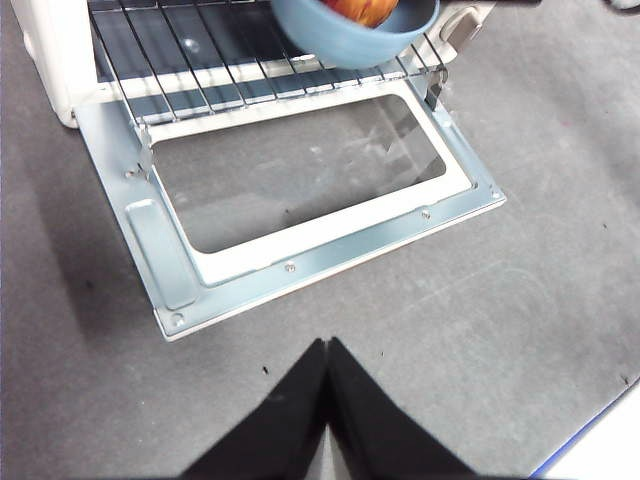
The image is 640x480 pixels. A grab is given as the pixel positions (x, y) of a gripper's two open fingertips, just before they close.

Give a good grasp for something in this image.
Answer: [[123, 164], [167, 153]]

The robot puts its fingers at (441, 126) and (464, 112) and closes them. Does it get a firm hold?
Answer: No

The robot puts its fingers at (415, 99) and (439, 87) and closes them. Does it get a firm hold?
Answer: Yes

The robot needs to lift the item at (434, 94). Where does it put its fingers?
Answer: [[419, 81], [439, 106]]

